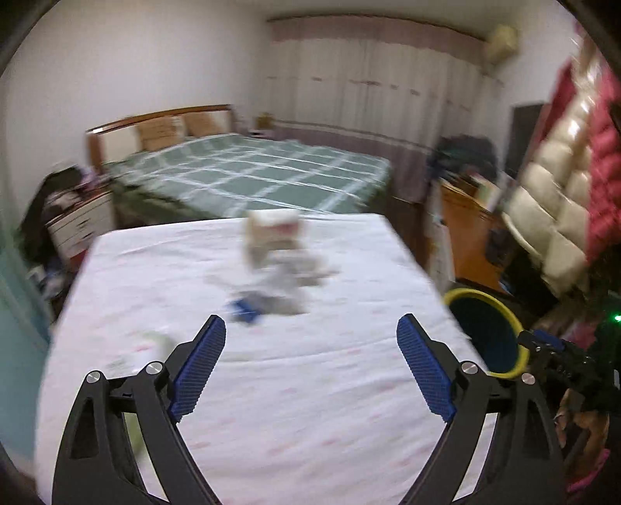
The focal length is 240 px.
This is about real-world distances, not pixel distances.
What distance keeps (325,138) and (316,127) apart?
205 mm

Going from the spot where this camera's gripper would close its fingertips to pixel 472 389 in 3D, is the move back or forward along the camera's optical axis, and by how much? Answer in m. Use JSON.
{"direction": "back", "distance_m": 0.076}

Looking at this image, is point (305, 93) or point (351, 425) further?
point (305, 93)

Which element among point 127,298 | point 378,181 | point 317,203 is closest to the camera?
point 127,298

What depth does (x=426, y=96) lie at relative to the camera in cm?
216.3

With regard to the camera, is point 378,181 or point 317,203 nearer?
point 317,203

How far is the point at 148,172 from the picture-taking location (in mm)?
1397

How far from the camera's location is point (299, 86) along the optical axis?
2.726 metres

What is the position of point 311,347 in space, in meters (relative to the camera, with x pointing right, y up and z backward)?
(0.004, -0.109, -0.269)

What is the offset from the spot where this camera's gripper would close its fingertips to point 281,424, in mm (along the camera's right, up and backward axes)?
(-25, -127, -57)

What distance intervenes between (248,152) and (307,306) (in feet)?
6.331

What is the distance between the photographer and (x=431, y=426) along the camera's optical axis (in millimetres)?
181

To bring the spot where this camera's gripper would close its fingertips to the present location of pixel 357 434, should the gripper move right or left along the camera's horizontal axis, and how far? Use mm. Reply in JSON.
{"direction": "right", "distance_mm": 48}

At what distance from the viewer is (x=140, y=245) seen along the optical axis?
0.382 m

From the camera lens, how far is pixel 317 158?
184.6 centimetres

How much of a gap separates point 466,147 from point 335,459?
267.5 cm

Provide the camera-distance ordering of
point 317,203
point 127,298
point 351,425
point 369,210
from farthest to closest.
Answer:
point 369,210 > point 317,203 > point 127,298 > point 351,425

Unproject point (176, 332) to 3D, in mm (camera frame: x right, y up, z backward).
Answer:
(-167, -97, -259)

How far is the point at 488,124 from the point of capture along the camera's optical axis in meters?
1.964

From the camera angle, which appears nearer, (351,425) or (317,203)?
(351,425)

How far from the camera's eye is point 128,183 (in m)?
1.271

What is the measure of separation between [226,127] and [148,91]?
1.224 m

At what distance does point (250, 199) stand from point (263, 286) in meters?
0.831

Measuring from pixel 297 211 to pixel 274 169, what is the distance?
121.5cm

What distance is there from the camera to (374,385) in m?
0.228

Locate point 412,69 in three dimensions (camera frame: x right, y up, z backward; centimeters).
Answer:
(128.3, 228.8, -204.5)

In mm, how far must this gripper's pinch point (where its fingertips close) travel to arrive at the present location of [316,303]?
201
